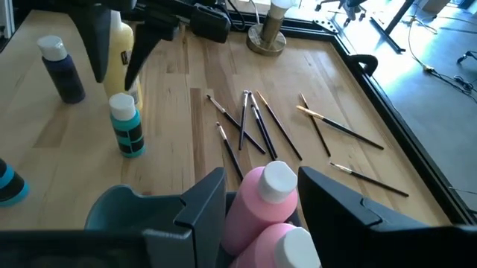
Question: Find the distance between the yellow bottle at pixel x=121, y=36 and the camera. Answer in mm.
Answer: 292 millimetres

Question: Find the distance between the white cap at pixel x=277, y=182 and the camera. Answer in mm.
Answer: 177 millimetres

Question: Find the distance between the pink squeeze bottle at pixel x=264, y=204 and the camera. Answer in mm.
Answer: 189 millimetres

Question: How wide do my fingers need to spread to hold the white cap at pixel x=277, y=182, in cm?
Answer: 3.1 centimetres

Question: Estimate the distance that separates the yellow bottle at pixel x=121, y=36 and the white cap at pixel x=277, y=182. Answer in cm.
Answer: 26.0 centimetres

